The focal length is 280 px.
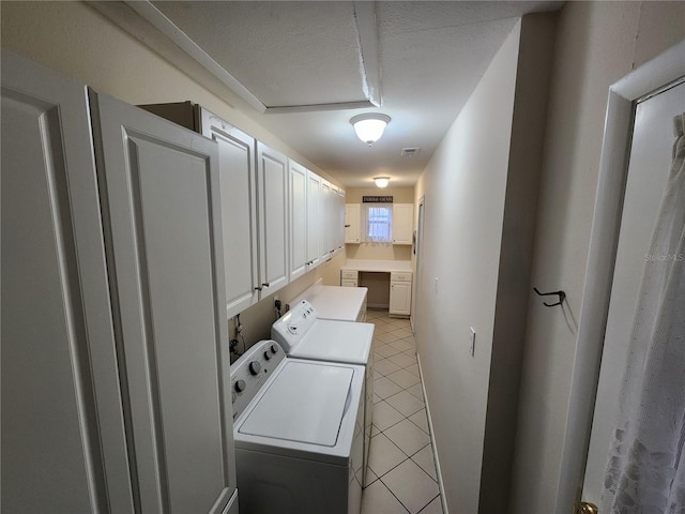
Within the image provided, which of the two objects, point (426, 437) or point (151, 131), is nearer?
point (151, 131)

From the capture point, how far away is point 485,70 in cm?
126

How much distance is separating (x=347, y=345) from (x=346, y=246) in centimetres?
377

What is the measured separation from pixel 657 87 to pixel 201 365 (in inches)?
49.4

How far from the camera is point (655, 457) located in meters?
0.48

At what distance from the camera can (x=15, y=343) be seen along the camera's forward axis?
0.39 meters

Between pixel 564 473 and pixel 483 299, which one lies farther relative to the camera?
pixel 483 299

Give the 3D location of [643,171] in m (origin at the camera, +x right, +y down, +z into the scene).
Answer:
(0.61, -0.17, 0.56)

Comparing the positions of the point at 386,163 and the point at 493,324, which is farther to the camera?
the point at 386,163

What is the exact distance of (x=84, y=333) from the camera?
49 cm

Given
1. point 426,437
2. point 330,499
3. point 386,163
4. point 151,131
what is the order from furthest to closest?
1. point 386,163
2. point 426,437
3. point 330,499
4. point 151,131

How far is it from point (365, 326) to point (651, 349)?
2.10m

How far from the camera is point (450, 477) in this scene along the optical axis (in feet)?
5.49

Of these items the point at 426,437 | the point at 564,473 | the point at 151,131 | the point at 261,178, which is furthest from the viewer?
the point at 426,437

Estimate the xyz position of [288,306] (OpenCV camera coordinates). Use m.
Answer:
(-0.51, 0.47, 2.61)

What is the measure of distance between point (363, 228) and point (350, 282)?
1177 millimetres

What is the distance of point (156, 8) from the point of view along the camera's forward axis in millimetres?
923

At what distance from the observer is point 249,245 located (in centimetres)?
132

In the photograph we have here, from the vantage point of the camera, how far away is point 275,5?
0.90 meters

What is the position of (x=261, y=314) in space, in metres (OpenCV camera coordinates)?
(-0.64, 0.45, 2.18)

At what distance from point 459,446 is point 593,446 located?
0.99 metres

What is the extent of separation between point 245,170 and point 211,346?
787mm

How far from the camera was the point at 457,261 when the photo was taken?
1711mm
